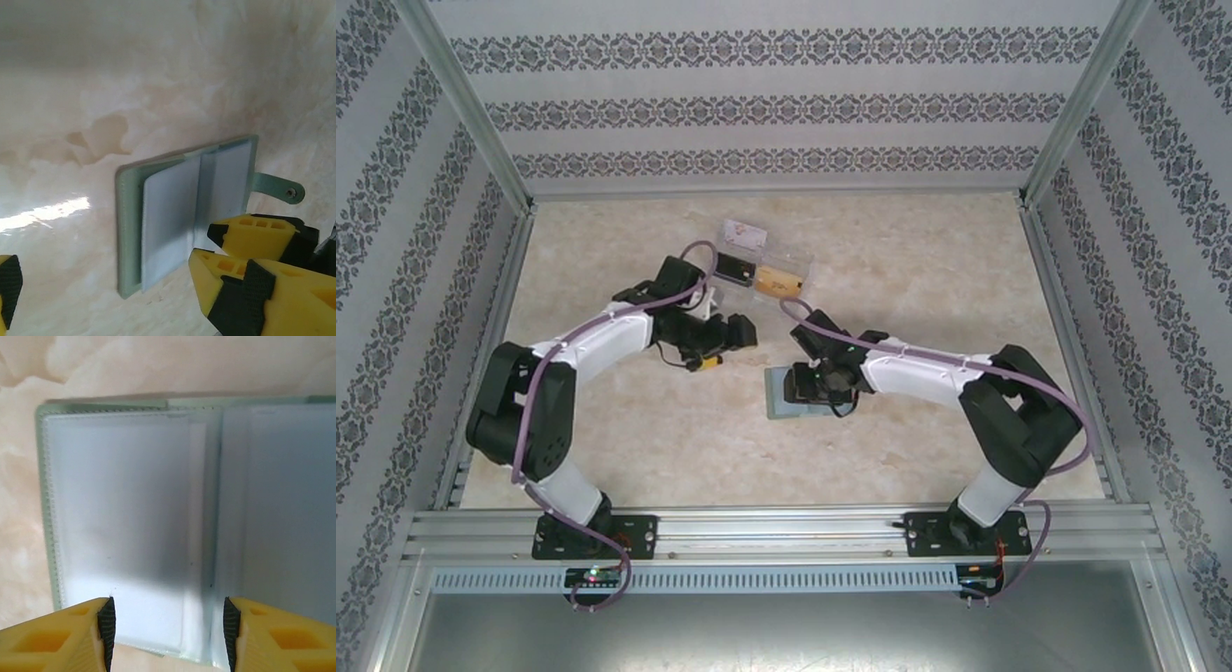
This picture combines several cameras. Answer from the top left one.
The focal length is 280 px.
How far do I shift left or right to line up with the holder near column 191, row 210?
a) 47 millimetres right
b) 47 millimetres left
a)

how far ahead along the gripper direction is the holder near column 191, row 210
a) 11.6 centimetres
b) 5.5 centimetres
a)

